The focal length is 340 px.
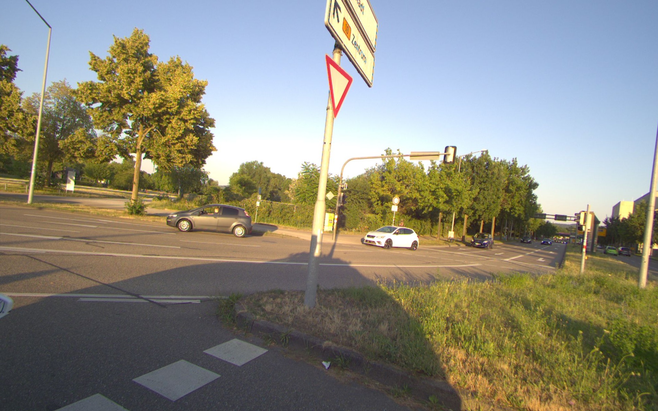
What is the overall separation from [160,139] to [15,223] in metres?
9.75

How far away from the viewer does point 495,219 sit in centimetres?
5872

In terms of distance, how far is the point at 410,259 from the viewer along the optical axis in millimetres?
16123

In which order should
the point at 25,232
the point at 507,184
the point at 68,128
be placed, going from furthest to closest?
the point at 507,184, the point at 68,128, the point at 25,232

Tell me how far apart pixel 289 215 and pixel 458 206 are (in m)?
18.0

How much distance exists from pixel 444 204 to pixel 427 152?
52.0 feet

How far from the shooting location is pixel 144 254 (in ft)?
28.2

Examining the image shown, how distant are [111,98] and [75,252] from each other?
13073 millimetres

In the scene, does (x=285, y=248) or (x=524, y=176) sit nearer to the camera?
(x=285, y=248)

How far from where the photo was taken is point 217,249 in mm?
11343

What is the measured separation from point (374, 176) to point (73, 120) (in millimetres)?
25811

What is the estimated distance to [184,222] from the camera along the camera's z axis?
1580 centimetres

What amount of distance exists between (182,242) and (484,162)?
3641 cm

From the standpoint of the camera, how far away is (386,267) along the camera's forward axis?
39.1 ft

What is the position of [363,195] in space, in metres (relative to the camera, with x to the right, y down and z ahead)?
(3.20, -1.79, 32.64)

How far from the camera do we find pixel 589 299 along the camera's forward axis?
8214 mm

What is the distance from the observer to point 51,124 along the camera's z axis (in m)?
26.0

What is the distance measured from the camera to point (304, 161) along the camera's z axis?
33.0m

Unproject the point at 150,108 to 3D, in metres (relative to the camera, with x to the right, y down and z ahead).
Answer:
(-9.32, -5.27, 17.48)

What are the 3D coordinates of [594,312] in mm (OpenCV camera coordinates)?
(5236, 1870, 6701)

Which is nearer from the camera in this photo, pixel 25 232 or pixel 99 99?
pixel 25 232

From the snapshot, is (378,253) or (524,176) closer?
(378,253)

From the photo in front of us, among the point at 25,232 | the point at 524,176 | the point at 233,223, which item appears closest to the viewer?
the point at 25,232
